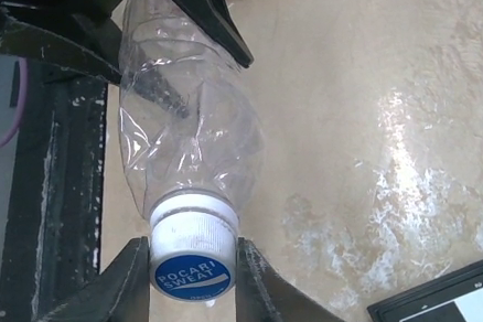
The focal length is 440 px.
If your backpack had only a little room left, which would be easier to squeeze in: the cap at x=195, y=226 or the bottle at x=191, y=135?

the cap

If the bottle at x=191, y=135 and the cap at x=195, y=226 were each packed in a box cut exactly to size, which box would the bottle at x=191, y=135 go into, the bigger box or the smaller box?

the bigger box

